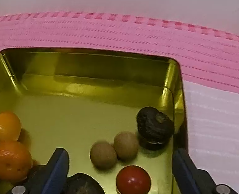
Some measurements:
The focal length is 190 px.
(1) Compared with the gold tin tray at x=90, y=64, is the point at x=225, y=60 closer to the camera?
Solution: No
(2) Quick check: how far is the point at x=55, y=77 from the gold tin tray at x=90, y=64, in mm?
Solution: 58
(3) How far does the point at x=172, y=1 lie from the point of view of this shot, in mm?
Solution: 320
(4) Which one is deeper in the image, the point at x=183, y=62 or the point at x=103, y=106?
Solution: point at x=183, y=62
